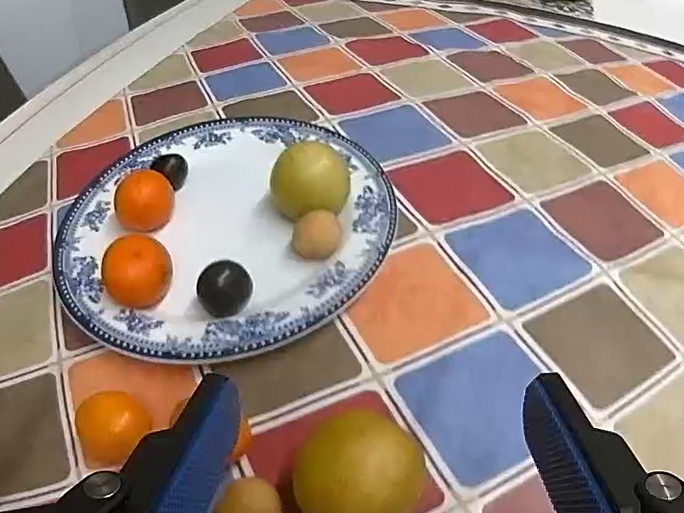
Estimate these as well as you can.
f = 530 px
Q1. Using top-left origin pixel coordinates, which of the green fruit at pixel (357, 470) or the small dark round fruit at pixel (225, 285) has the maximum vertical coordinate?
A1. the green fruit

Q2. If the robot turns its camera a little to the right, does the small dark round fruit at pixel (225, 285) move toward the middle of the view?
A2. no

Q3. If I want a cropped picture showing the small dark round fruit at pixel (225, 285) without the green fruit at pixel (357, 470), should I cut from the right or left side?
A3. right

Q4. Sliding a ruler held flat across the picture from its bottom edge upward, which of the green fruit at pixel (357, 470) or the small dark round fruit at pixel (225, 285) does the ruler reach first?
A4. the green fruit

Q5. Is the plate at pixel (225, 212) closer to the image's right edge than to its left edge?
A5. no

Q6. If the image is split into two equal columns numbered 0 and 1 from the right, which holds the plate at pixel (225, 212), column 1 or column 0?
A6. column 1

